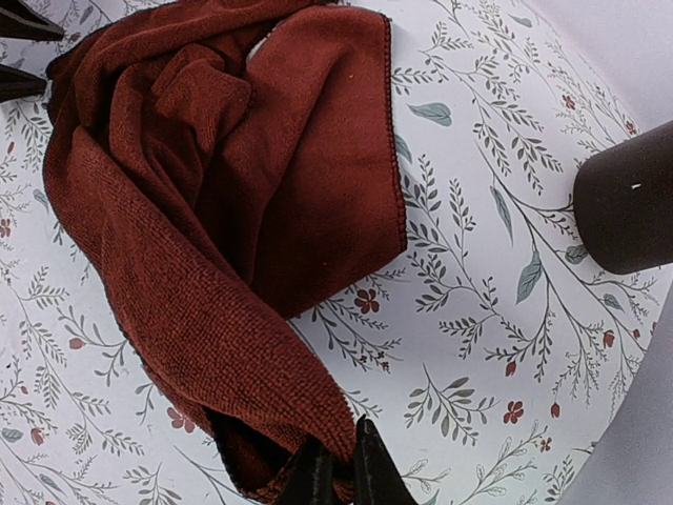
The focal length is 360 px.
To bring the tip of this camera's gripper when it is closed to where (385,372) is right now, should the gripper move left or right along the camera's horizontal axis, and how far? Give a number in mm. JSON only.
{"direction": "right", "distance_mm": 26}

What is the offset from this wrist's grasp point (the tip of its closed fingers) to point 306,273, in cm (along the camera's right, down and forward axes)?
(-1.8, -4.0, 9.6)

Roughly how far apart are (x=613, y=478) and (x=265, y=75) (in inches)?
16.40

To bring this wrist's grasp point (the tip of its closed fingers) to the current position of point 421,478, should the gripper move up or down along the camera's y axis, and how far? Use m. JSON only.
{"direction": "down", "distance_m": 0.089}

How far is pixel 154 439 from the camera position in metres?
0.171

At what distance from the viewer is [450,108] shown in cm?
22.9

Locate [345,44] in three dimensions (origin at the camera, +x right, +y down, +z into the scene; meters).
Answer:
(0.005, -0.137, 0.212)

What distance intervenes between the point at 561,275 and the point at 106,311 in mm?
298

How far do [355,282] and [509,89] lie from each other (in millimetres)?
194

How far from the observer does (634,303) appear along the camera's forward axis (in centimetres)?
23.0

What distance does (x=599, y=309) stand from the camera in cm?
22.3

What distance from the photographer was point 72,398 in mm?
166

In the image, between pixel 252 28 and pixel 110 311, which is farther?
pixel 252 28

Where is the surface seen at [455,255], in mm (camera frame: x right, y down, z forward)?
(72, 3, 212)

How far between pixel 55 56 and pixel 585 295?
45.3cm

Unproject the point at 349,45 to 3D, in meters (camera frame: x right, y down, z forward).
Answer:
(0.008, -0.137, 0.214)

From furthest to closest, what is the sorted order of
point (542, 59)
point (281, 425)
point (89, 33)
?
1. point (542, 59)
2. point (89, 33)
3. point (281, 425)

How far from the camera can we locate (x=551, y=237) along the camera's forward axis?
0.225 m

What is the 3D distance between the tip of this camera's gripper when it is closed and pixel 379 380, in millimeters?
106

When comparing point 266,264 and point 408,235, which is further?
point 408,235

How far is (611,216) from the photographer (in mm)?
192

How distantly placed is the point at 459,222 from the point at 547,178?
3.51 inches

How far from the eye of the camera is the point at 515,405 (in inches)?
7.99

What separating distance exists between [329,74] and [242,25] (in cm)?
6.8

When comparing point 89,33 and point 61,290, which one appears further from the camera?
point 89,33

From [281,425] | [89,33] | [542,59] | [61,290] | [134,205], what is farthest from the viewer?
[542,59]

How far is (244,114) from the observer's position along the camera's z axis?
0.192m
